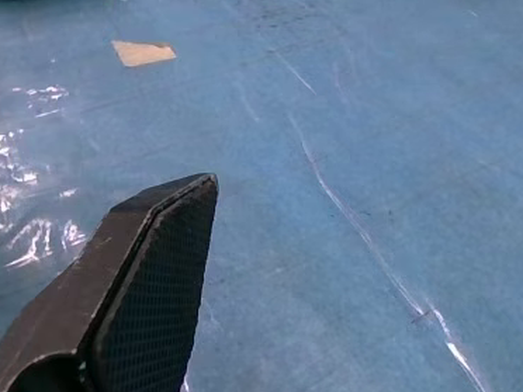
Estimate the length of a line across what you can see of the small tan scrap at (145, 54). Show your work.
Actual size: about 3.0 cm
Opposite edges: (117, 54), (175, 54)
Size in pixels = 175 - 117 = 58 px
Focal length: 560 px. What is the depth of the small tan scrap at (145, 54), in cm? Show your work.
Depth = focal length * actual size / size in pixels = 560 * 3.0 / 58 = 29.0 cm
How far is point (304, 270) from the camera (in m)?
0.192
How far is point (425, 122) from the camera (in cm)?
26.1
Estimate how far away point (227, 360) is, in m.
0.165
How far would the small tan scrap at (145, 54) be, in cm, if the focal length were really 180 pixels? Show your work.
Depth = focal length * actual size / size in pixels = 180 * 3.0 / 58 = 9.3 cm
